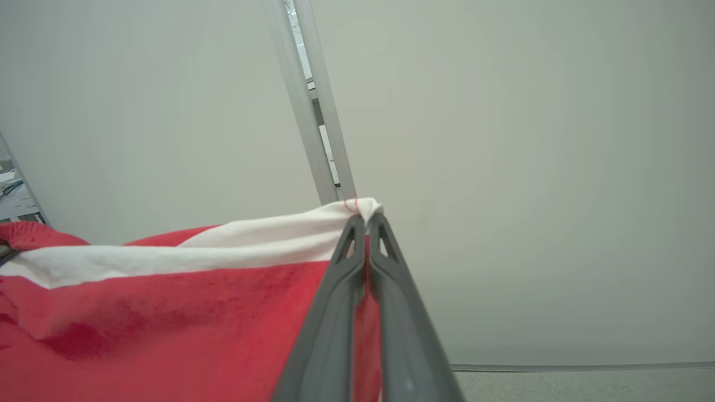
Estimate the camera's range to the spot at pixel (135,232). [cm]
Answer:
75.5
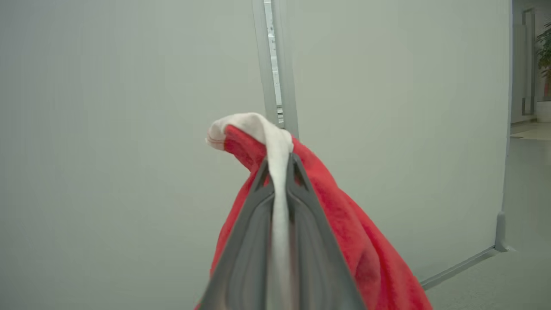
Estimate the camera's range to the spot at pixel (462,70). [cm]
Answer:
70.4
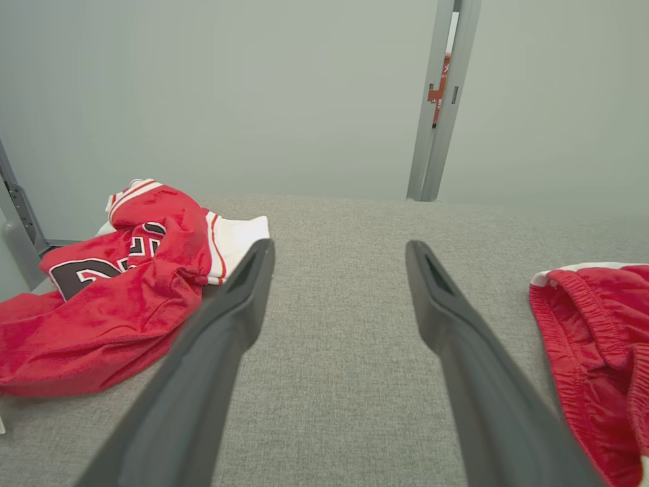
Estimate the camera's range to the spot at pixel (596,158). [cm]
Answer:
72.6
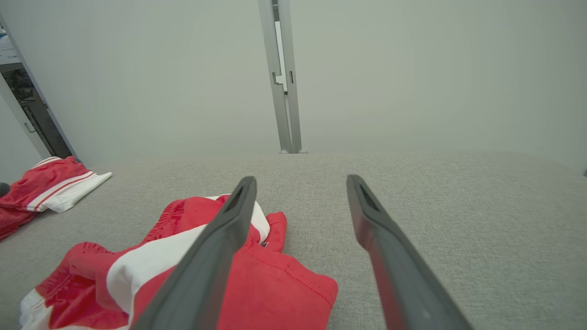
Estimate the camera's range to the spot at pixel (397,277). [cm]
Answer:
6.2
